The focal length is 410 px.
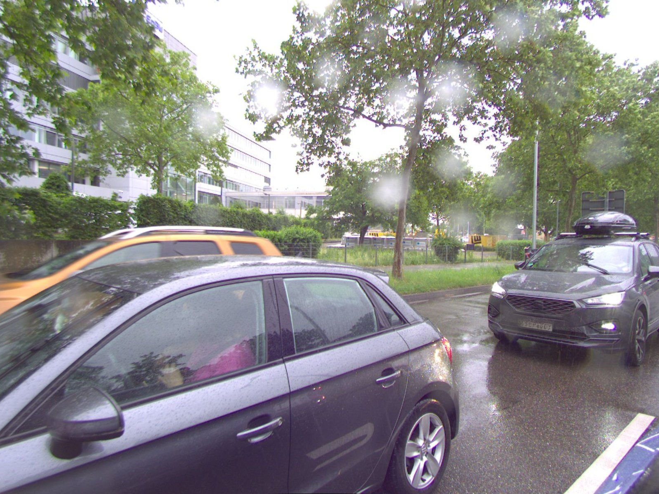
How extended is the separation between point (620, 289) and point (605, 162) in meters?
23.7

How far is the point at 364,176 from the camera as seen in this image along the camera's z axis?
3314 centimetres

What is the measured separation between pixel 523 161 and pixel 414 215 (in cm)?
1090

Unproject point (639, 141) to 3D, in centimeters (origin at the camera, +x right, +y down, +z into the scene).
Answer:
(1785, -584, 2385)

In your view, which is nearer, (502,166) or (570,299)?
(570,299)

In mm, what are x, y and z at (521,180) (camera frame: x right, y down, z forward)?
(12319, -4110, 26389)

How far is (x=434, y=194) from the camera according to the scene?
18.2 m

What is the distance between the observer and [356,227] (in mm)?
33046

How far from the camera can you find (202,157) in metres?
33.0

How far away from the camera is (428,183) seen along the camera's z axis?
53.0ft

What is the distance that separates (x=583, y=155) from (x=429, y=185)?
14.3 m

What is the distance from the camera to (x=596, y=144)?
22.2m

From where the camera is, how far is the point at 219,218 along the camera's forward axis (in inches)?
897

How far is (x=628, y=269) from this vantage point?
6110mm

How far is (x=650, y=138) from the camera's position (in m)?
20.5

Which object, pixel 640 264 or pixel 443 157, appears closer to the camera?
pixel 640 264

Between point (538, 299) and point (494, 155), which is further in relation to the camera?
point (494, 155)

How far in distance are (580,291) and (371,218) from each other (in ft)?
93.6

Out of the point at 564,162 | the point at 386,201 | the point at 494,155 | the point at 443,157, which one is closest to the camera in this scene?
the point at 443,157

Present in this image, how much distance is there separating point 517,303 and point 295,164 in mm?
9883

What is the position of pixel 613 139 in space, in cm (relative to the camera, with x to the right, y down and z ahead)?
(1557, -567, 2265)

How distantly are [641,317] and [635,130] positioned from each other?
761 inches

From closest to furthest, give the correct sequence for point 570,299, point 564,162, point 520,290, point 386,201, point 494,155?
point 570,299, point 520,290, point 564,162, point 494,155, point 386,201
